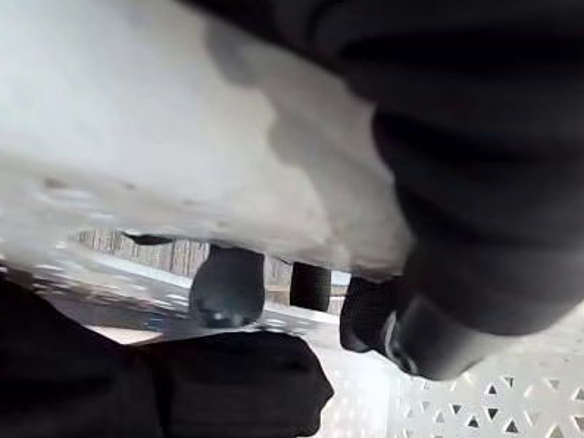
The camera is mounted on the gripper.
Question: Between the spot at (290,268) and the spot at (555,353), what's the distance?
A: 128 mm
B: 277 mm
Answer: A

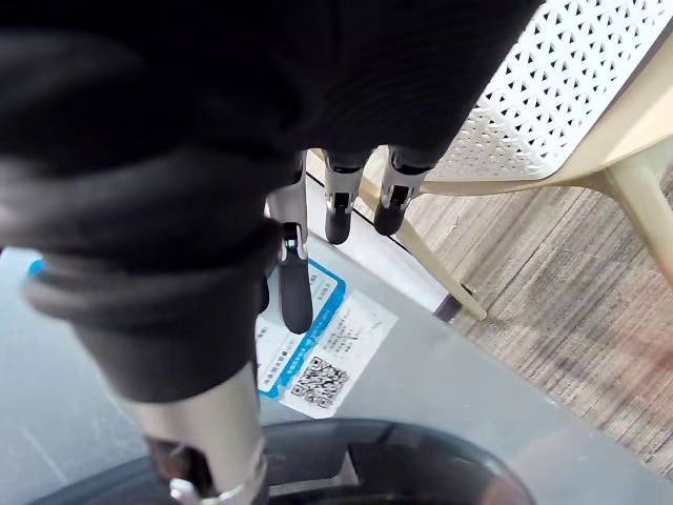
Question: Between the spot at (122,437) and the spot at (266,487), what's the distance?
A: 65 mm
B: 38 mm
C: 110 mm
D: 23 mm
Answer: A

